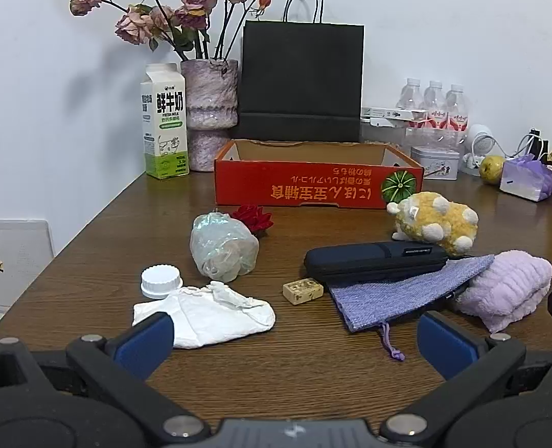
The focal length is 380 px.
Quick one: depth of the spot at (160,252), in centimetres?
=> Somewhere near 43.5 cm.
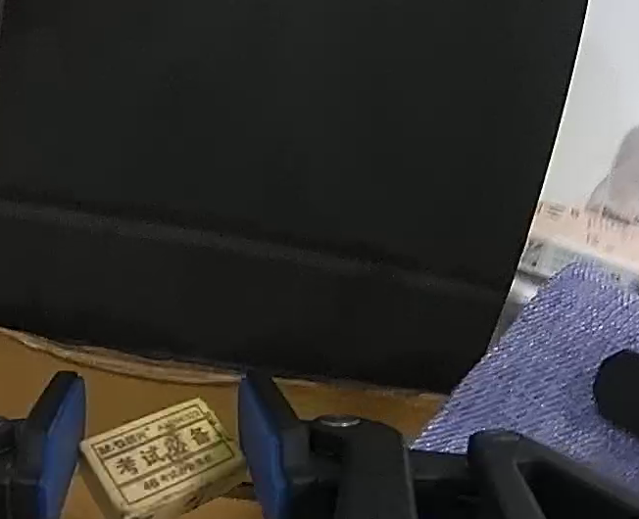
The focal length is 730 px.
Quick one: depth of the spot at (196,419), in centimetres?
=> Somewhere near 14.1 cm.
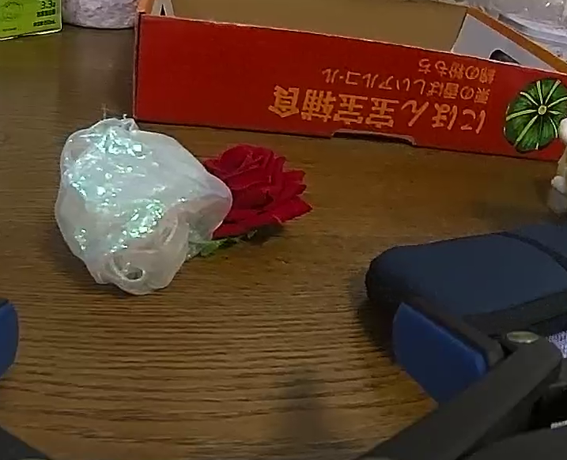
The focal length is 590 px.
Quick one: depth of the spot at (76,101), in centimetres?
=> Somewhere near 38.4 cm.
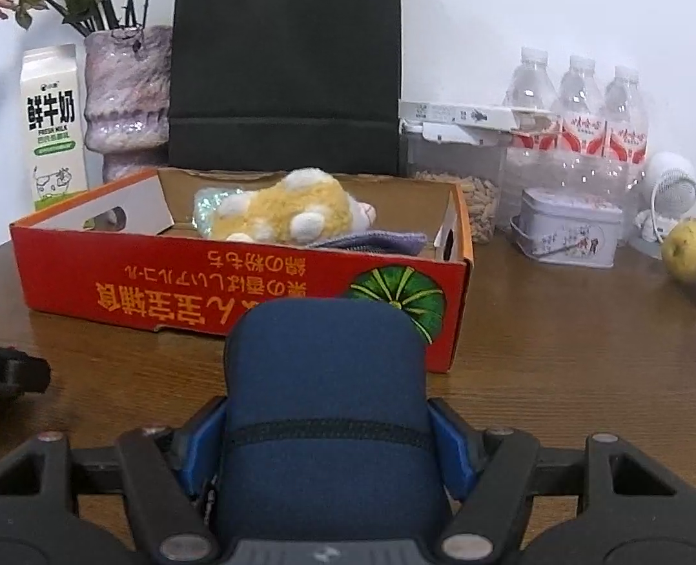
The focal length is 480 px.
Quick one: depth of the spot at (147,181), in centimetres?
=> Somewhere near 48.0 cm.
